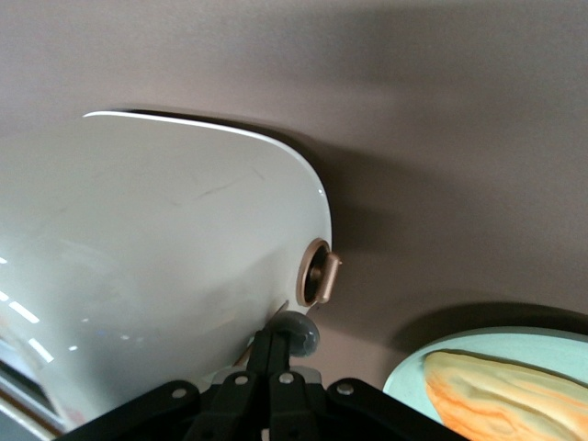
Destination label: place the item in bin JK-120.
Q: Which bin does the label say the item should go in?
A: The item should go in bin JK-120.
Q: Is the round bronze-rimmed knob at (321, 273) less than 10 cm from the camera?
A: No.
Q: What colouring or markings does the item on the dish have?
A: Pale yellow with orange streaks
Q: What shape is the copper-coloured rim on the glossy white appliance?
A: The copper-coloured rim is round, like a ring.
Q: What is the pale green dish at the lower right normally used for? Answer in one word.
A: Serving
